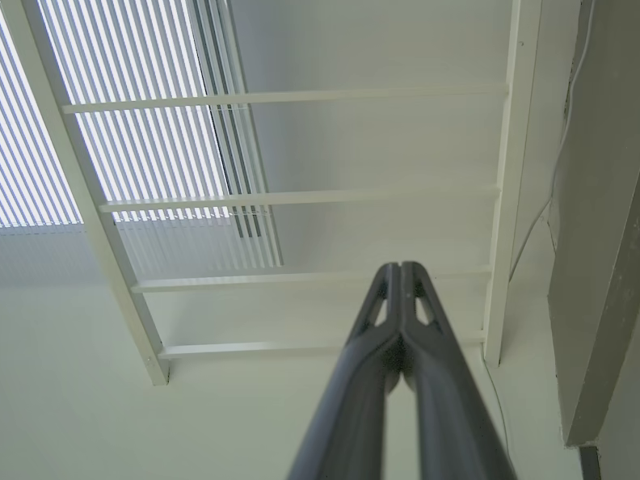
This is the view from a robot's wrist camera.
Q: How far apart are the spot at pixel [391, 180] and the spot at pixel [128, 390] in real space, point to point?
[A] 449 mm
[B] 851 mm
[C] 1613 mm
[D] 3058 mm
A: B
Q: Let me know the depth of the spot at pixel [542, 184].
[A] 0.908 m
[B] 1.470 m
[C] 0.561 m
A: A
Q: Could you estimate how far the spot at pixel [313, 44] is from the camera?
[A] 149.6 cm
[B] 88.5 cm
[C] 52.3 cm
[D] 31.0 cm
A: B
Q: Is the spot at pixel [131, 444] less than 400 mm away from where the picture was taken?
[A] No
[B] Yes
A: A
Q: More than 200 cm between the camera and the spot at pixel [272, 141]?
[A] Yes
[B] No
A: B
